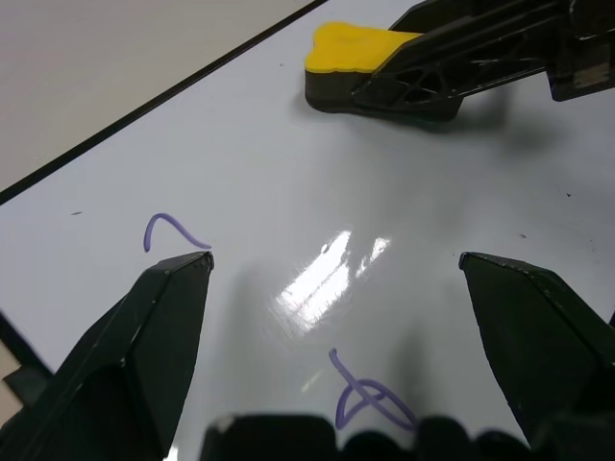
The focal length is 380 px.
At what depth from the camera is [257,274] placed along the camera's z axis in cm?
13.5

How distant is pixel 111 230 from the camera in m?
0.14

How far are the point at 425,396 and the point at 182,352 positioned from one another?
76 mm

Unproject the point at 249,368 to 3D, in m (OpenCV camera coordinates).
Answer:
(-0.018, 0.043, 0.119)

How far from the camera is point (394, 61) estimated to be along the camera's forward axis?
5.29 inches

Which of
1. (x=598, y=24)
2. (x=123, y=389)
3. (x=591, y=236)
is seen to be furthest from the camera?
(x=591, y=236)

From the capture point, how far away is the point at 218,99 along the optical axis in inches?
7.00

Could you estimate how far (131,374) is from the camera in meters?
0.06

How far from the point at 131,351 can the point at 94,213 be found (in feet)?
0.33

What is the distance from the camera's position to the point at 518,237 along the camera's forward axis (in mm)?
147

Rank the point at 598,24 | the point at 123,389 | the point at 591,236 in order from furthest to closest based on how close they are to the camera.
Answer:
the point at 591,236
the point at 598,24
the point at 123,389

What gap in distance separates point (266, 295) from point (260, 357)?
21mm

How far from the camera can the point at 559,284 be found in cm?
7.4

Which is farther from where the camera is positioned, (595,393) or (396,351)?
(396,351)

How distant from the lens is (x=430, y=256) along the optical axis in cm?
14.1

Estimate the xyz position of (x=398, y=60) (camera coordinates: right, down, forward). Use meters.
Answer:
(0.032, -0.061, 0.134)

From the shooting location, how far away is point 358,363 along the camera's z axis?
121 millimetres

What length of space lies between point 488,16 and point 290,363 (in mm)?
124

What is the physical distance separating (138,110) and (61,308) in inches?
3.80

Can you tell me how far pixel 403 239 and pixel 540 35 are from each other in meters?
0.08

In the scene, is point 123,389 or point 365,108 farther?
point 365,108

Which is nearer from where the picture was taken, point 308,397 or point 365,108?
point 308,397

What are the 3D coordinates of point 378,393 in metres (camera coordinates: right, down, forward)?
(0.022, 0.050, 0.116)
